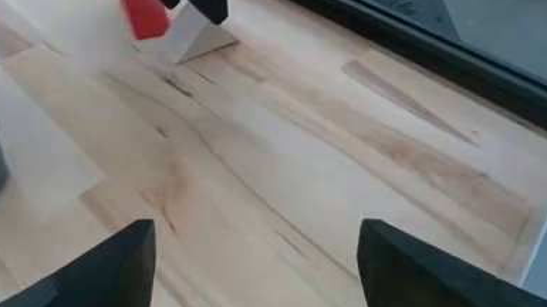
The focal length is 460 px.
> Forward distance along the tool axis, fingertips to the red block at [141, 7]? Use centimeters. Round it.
About 29 cm along the axis.
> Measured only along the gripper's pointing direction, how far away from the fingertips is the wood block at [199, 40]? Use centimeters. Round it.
Roughly 27 cm.
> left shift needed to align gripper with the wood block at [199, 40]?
yes
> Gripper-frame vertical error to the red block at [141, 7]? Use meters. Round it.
Go 0.04 m up.
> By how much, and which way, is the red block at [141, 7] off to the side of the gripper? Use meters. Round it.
That's 0.07 m left.
